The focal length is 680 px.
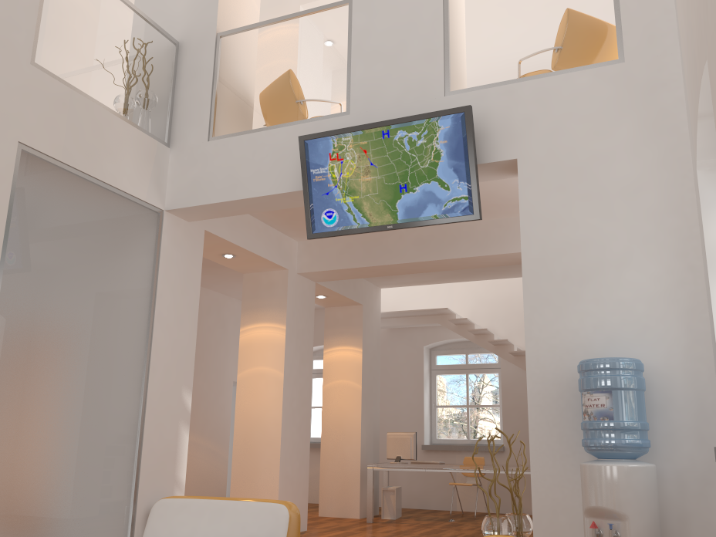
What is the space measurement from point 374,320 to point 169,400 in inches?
192

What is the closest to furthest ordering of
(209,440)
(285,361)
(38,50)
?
1. (38,50)
2. (285,361)
3. (209,440)

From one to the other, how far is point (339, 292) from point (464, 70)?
4.63m

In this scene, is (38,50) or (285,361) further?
(285,361)

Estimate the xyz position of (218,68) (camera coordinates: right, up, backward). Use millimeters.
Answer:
(-1283, 1845, -6328)

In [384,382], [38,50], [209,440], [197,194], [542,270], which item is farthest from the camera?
[384,382]

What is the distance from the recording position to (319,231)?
5359 mm

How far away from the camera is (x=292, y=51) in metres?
6.02

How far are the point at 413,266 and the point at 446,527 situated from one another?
336cm

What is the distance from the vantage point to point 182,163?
244 inches

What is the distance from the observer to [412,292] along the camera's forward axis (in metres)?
11.9

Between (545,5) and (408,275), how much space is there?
5330 millimetres

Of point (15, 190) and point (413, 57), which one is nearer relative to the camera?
point (15, 190)

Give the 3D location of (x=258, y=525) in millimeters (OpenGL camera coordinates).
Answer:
(-557, -1431, -3816)

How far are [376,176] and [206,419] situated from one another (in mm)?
6850

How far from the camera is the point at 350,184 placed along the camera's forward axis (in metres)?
5.24

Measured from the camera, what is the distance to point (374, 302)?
10539 millimetres

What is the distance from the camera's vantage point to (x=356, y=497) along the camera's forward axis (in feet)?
31.0

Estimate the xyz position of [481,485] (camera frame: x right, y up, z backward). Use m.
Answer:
(1.81, -3.18, -9.98)

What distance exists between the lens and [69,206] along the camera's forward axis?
5184 mm

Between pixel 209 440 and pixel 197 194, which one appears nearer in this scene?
pixel 197 194

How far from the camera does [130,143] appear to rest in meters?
5.83

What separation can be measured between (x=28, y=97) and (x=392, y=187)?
2.68 metres
